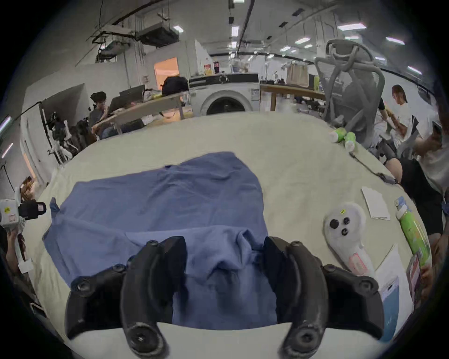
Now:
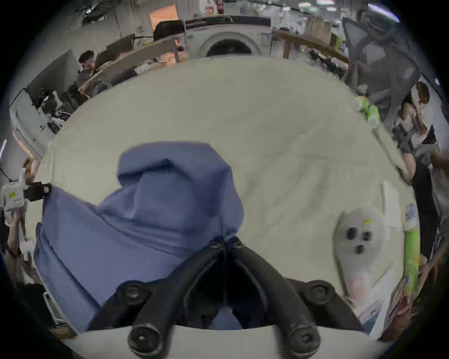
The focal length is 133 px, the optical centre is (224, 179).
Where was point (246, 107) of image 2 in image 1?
[246, 156]
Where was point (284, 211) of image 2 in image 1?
[282, 219]
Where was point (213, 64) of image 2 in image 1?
[215, 121]
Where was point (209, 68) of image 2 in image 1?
[212, 125]
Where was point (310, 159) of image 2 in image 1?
[295, 185]
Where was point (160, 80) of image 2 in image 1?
[172, 133]
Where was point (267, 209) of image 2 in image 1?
[269, 219]
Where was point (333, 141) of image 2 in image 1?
[312, 170]
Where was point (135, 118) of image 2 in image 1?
[158, 164]
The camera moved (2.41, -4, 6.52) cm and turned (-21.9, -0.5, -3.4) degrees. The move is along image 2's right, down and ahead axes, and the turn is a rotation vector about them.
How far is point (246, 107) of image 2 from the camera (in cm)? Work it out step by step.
In image 1: (246, 156)
Lens distortion: too large to triangulate
Depth: about 20.9 cm
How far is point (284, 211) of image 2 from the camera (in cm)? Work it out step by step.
In image 1: (282, 219)
Lens distortion: too large to triangulate
Depth: about 12.5 cm
